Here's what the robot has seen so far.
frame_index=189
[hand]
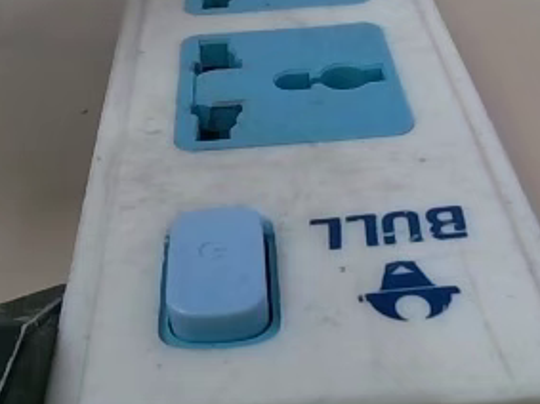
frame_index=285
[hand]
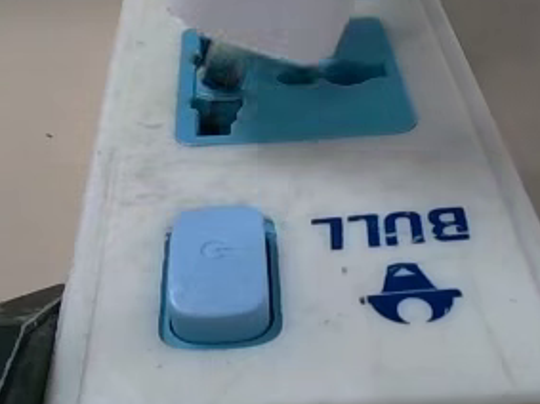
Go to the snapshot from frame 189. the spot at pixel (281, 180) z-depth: 96 mm
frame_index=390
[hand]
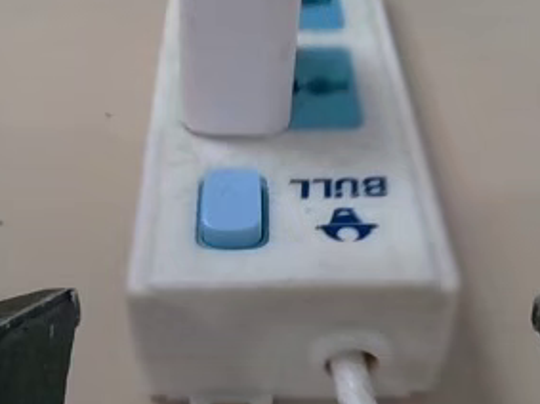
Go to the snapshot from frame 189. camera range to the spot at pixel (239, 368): 72 mm
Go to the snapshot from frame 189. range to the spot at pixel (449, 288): 80 mm
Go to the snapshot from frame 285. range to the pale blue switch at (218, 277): 77 mm
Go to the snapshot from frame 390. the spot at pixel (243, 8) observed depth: 137 mm
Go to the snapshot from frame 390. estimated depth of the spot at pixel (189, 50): 142 mm
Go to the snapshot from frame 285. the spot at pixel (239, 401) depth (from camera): 69 mm
